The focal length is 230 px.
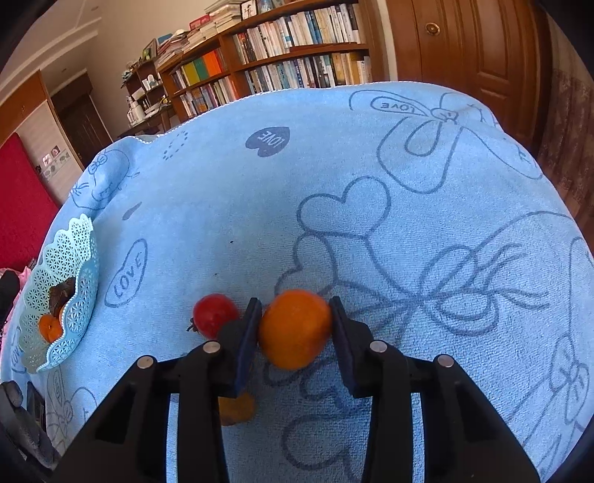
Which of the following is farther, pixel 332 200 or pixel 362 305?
pixel 332 200

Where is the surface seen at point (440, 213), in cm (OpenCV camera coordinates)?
(11.2, -2.4, 14.9)

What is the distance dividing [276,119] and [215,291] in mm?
275

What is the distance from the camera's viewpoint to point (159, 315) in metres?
0.153

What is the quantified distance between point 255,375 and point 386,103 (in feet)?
1.227

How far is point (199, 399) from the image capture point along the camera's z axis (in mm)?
51

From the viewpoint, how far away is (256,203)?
0.658 feet

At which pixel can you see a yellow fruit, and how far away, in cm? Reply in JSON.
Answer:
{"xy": [236, 409], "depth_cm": 8.7}

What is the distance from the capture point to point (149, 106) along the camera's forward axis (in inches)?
67.49

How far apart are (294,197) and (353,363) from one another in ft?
0.488

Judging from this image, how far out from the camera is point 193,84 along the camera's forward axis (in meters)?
1.265

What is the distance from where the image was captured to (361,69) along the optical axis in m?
0.759

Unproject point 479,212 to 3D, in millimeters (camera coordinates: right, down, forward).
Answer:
(150, -26, 139)

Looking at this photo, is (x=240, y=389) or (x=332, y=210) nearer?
(x=240, y=389)

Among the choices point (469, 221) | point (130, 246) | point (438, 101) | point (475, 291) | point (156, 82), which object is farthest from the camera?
point (156, 82)

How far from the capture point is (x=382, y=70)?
29.56 inches

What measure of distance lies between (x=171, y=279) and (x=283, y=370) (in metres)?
0.122

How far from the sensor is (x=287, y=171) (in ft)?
0.718
